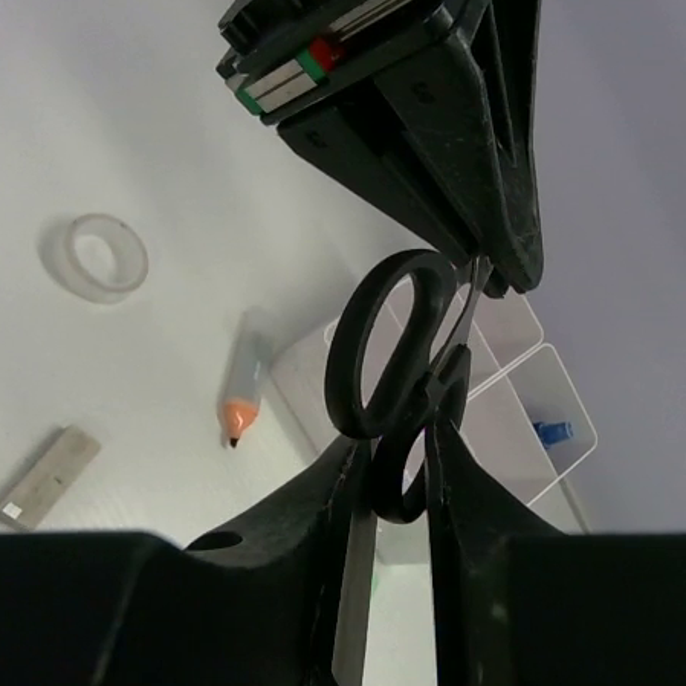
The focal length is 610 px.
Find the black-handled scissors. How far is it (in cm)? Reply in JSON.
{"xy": [417, 387], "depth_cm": 13.5}
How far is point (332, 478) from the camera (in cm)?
9.8
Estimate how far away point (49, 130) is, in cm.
37.2
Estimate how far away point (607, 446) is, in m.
0.675
